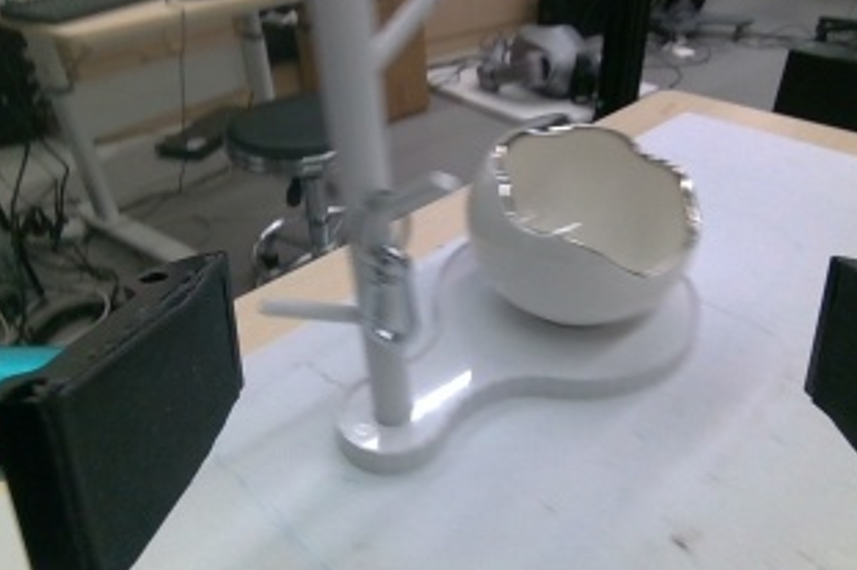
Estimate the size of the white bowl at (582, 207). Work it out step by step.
Actual size ≈ 13.3 cm
Edges: (469, 225), (698, 225)
Apparent size = 698 − 469 = 229 px
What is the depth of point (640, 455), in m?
0.300
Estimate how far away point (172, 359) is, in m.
0.071
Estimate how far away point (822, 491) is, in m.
0.281
